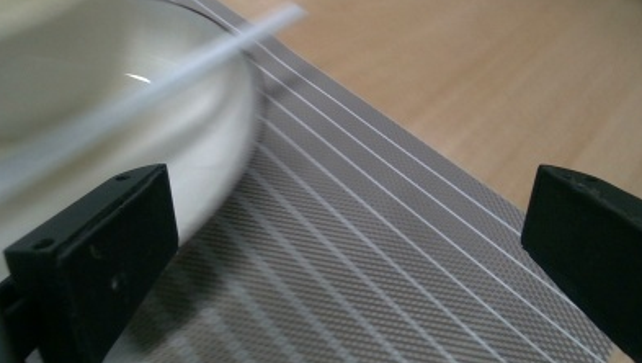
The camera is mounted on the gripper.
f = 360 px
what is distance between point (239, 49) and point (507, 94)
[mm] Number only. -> 155
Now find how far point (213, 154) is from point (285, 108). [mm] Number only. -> 51
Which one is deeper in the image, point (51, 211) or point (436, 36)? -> point (436, 36)
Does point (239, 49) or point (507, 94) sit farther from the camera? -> point (507, 94)
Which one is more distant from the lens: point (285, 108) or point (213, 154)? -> point (285, 108)
